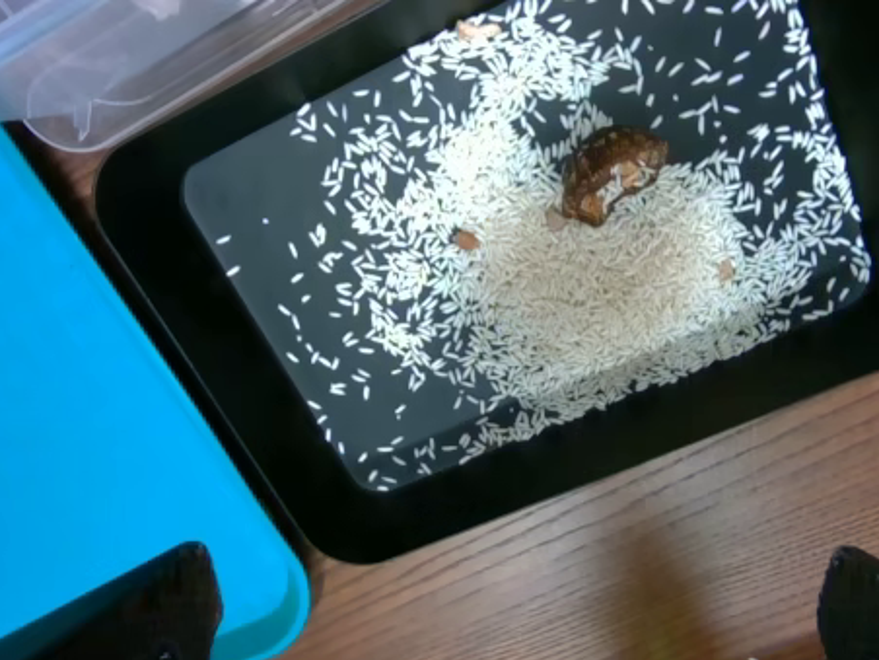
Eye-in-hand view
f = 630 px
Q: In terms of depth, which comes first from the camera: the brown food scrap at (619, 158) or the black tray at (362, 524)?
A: the brown food scrap
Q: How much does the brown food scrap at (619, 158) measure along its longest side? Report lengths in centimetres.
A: around 4.3cm
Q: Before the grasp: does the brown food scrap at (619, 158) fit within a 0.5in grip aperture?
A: no
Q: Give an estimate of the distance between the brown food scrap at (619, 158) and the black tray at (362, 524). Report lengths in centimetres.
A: around 19.3cm
